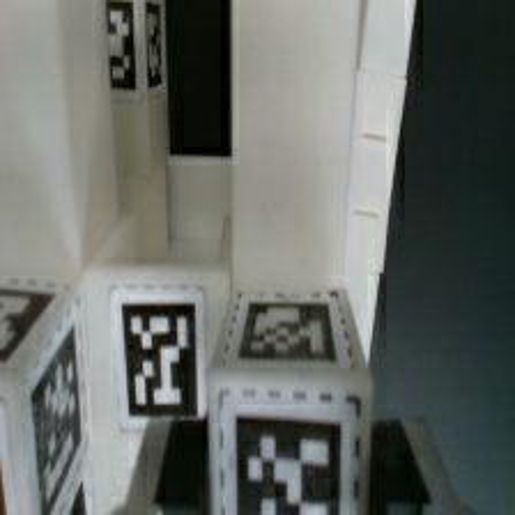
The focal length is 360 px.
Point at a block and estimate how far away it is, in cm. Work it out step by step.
Position in the image: (290, 385)
Endpoints: (210, 403), (369, 403)
Size in the image = 369 − 210 = 159 px
True size ≈ 2.9 cm
Distance = focal length × true size ÷ size in the image = 360 × 2.9 ÷ 159 = 6.6 cm
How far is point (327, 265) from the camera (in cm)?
10.2
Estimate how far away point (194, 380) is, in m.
0.110
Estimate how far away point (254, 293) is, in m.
0.103
